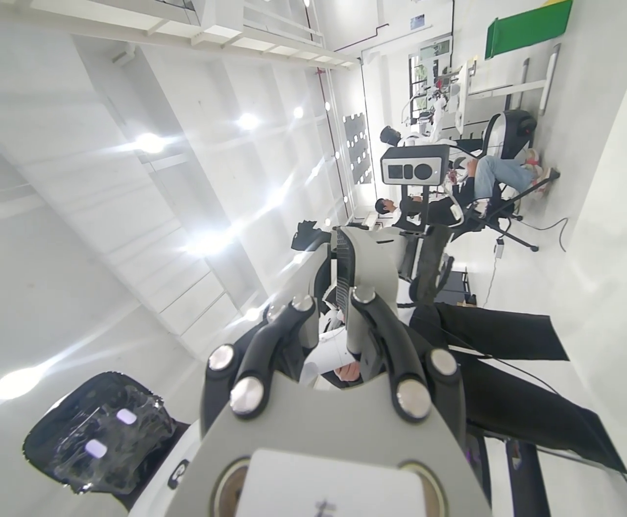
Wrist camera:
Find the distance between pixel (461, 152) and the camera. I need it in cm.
253.5
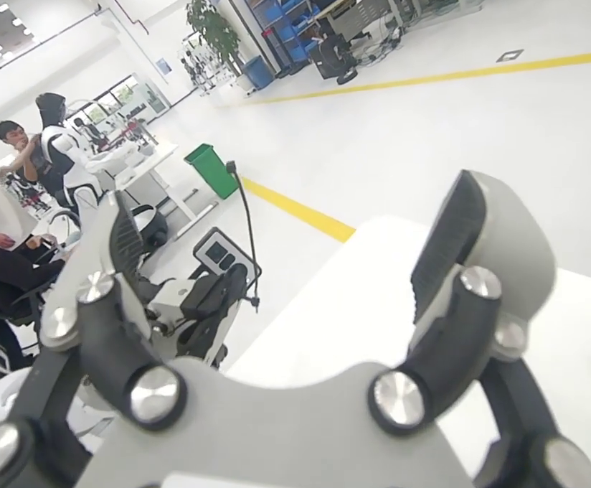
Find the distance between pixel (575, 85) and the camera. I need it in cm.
149.1
